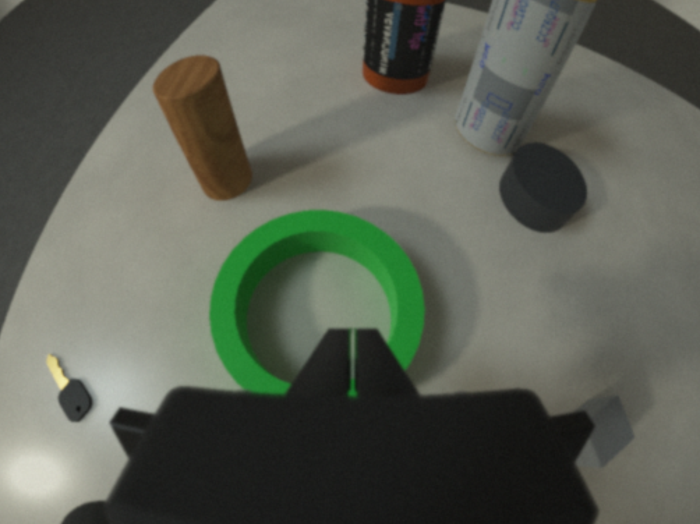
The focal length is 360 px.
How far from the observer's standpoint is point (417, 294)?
16.8cm

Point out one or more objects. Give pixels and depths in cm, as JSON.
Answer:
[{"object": "block", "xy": [605, 431], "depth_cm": 13.7}, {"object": "key", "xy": [70, 392], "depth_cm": 15.9}, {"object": "cylinder", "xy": [204, 124], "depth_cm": 15.6}, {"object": "bottle", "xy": [400, 41], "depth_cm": 21.3}, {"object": "can", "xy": [518, 66], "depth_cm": 16.4}]

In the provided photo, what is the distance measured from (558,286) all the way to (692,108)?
419 millimetres

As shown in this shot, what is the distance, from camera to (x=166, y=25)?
4.827 feet

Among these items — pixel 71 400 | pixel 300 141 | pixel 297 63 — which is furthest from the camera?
pixel 297 63

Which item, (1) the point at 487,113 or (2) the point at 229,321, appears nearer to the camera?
(2) the point at 229,321

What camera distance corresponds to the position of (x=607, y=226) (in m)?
0.217

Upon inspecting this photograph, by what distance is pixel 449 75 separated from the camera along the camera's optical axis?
0.272m

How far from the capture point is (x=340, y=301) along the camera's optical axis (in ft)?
0.627

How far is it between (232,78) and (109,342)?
0.726 ft

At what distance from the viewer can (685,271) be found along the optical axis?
205mm

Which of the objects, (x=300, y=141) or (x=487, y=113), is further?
(x=300, y=141)

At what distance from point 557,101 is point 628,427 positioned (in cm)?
27.0

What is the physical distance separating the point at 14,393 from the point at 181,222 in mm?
170

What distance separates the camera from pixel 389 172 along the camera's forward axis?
0.743ft

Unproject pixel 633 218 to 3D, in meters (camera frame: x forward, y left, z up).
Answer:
(0.222, -0.221, 0.034)

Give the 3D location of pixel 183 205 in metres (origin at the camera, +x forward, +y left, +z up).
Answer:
(0.213, 0.106, 0.036)

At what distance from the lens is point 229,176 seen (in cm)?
19.6
